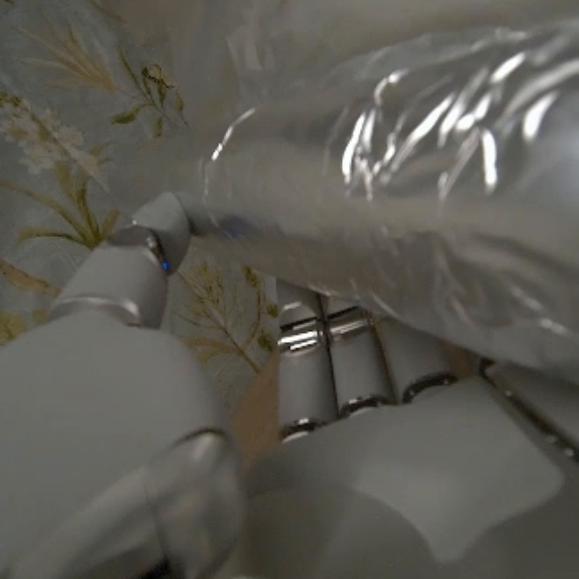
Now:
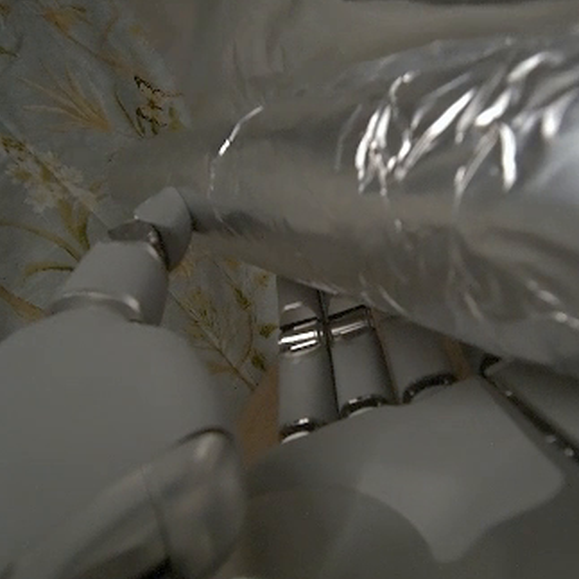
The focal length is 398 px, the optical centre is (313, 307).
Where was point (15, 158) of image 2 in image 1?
[10, 114]
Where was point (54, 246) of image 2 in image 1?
[51, 211]
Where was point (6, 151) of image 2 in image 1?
[0, 106]
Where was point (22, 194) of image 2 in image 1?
[16, 154]
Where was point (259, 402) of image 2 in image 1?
[263, 385]
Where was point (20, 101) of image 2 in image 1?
[16, 52]
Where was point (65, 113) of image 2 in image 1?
[65, 68]
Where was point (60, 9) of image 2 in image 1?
out of view
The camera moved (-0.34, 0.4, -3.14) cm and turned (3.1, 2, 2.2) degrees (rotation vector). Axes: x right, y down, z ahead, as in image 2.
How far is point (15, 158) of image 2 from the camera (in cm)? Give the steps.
Match in image 1: (10, 114)
Lens distortion: small, but non-square pixels can throw off triangulation
Depth by eye ≈ 41.1 cm
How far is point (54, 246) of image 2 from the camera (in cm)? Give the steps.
Match in image 1: (51, 211)
Lens distortion: small, but non-square pixels can throw off triangulation
Depth by eye ≈ 40.3 cm
